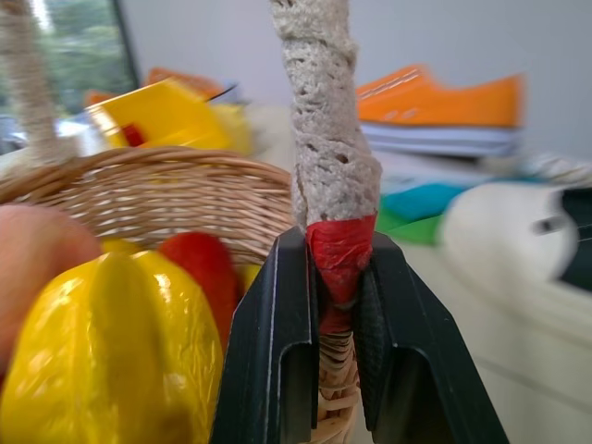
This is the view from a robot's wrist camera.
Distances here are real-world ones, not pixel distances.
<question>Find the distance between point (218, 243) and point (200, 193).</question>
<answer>0.045 m</answer>
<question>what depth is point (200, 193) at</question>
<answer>0.235 m</answer>
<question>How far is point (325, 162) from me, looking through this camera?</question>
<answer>0.069 m</answer>
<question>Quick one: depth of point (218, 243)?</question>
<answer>0.208 m</answer>
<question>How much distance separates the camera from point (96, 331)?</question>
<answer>0.078 m</answer>
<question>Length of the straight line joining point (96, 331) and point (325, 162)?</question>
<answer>0.061 m</answer>
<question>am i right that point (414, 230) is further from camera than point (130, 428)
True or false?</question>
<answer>true</answer>
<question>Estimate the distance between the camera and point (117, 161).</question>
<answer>0.225 m</answer>
